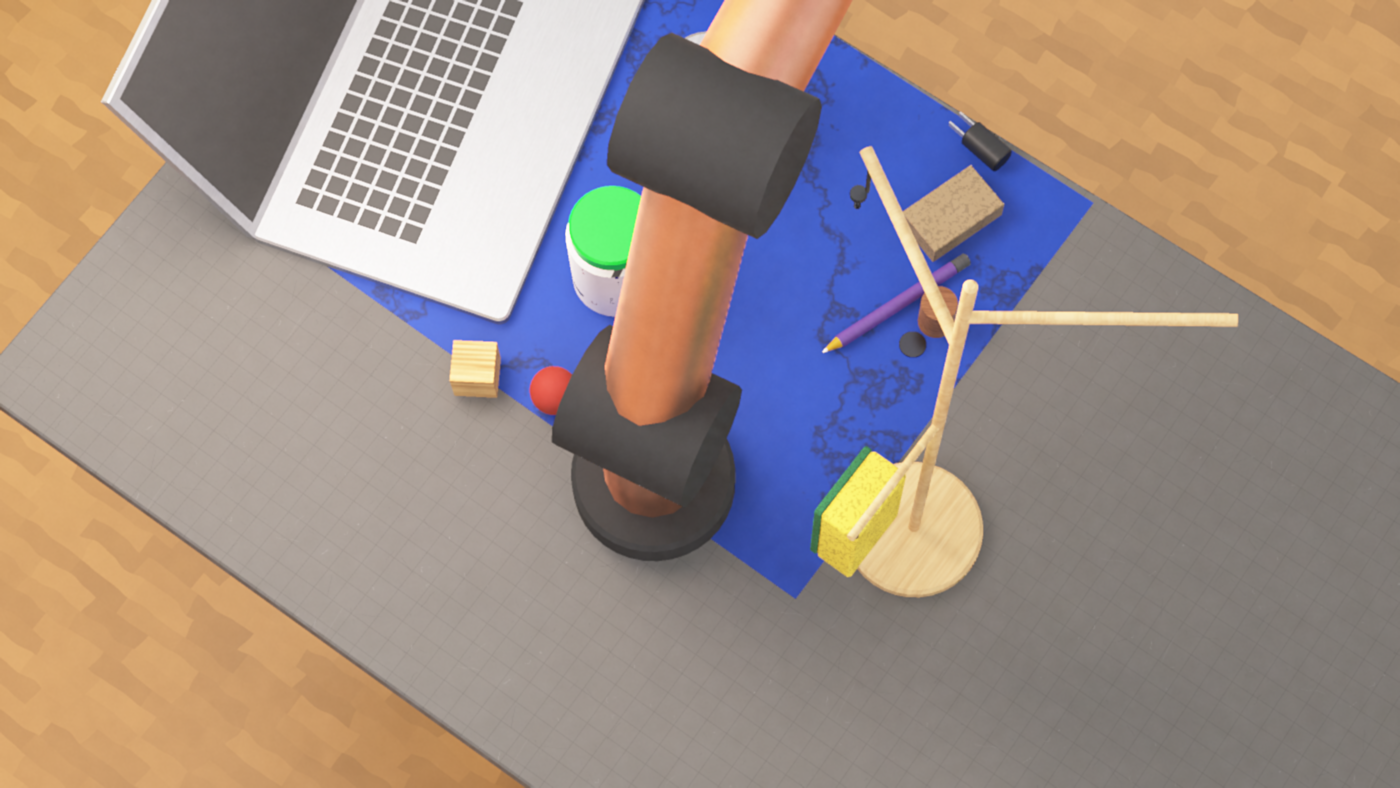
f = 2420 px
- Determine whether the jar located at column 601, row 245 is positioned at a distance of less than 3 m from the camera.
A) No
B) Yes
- B) Yes
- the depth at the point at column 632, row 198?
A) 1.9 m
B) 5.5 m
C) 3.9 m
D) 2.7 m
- A) 1.9 m
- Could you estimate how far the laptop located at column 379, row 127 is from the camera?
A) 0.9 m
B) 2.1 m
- B) 2.1 m
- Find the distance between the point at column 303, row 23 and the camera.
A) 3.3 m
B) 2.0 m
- B) 2.0 m
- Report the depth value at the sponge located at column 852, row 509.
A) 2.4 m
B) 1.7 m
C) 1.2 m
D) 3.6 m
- B) 1.7 m
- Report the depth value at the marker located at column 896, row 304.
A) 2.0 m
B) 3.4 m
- A) 2.0 m
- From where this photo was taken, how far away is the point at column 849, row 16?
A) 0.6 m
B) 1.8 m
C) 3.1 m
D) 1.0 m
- C) 3.1 m
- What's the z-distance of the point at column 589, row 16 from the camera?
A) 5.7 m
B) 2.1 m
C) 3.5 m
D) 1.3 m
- B) 2.1 m
